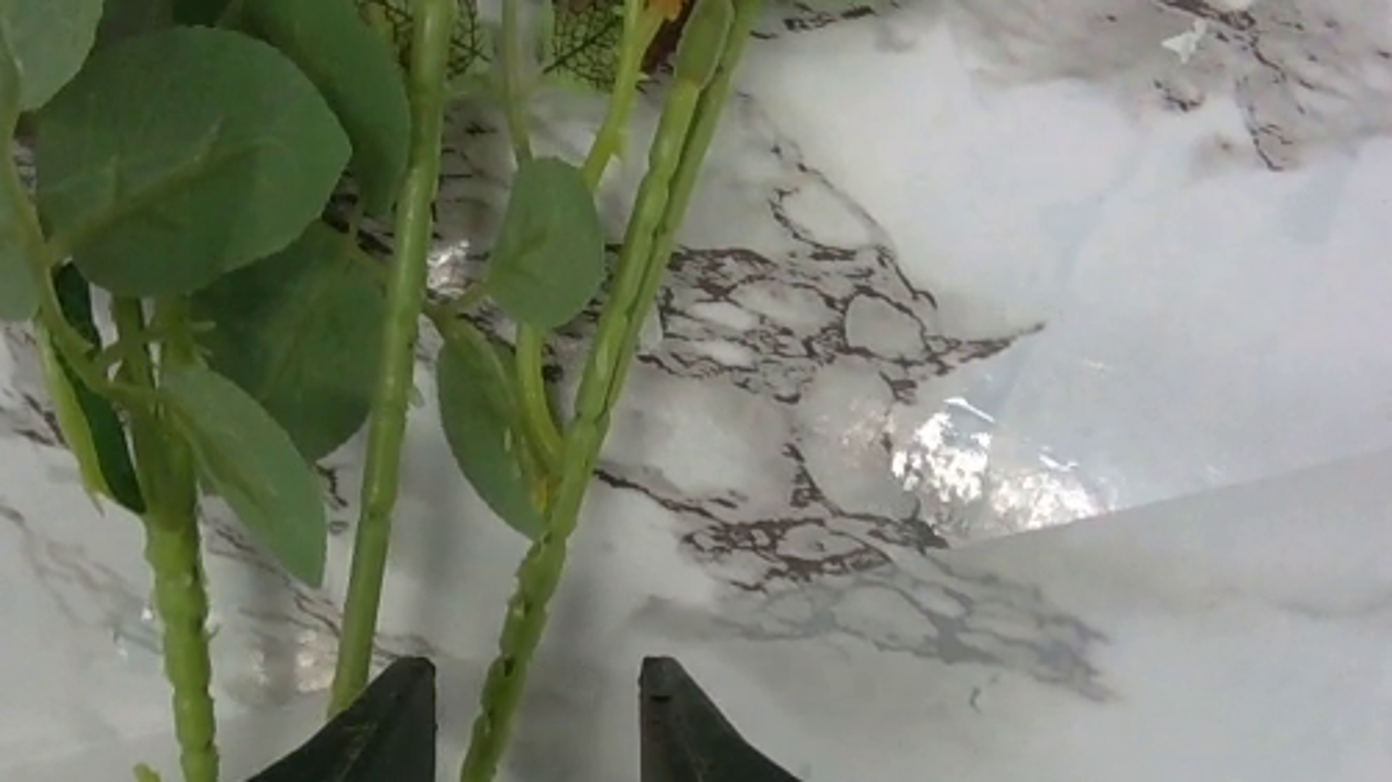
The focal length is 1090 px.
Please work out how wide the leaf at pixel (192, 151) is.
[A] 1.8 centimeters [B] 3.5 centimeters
B
